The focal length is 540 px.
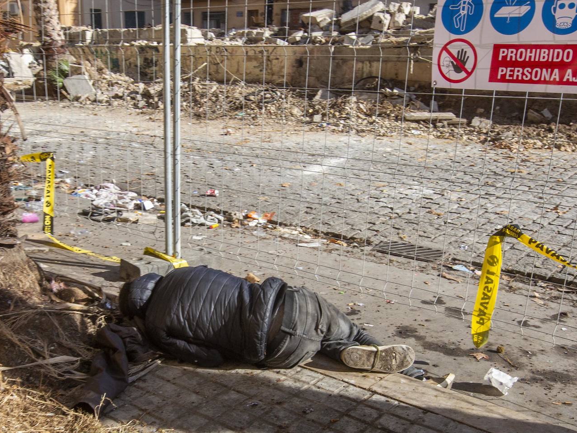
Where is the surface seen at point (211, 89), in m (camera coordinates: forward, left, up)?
(5.33, 0.76, 1.27)

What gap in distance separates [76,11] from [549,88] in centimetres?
477

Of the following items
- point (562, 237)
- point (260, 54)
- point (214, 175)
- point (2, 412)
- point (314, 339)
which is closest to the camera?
point (2, 412)

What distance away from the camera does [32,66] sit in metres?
5.89

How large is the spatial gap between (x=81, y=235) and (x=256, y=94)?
2.58 m

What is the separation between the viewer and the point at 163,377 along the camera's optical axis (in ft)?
10.5

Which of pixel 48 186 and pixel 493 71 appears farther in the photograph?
pixel 48 186

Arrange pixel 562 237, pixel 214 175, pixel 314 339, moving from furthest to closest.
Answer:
pixel 214 175 → pixel 562 237 → pixel 314 339

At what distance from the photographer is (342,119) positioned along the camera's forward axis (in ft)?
20.4

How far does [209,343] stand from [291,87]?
258 cm

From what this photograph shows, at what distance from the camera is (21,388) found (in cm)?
290

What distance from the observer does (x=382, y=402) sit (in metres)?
2.97

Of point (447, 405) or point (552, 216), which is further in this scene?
point (552, 216)

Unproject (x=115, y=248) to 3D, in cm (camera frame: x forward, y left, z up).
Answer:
(568, 184, -34)

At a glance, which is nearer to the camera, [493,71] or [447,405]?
[447,405]

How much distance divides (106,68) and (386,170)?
4782 millimetres

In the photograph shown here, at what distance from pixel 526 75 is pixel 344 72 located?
8.15 feet

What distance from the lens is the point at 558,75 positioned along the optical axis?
3.35 metres

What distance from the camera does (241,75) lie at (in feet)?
16.7

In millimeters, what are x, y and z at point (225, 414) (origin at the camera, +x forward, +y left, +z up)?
(2846, 334, -1051)

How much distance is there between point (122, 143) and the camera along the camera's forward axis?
10.2 metres

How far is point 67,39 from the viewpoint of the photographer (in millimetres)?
5486

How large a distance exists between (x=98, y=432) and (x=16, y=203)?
2.18 metres
